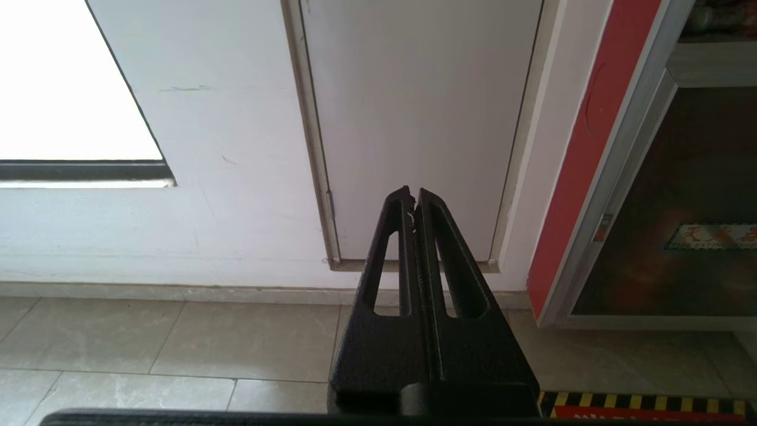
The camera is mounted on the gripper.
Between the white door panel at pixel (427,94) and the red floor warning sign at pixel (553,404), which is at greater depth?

red floor warning sign

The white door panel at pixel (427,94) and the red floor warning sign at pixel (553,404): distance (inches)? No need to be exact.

38

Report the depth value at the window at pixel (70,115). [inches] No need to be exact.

42

